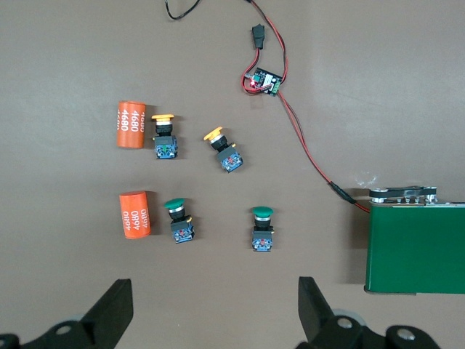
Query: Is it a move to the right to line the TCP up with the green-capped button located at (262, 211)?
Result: Yep
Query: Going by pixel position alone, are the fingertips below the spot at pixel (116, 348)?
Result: Nope
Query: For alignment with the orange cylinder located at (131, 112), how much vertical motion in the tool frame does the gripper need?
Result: Up by 14.6cm
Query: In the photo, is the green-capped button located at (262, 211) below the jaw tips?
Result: Nope
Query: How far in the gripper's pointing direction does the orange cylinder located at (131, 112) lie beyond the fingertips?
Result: 33.5cm
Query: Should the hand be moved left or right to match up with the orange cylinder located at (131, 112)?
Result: Left
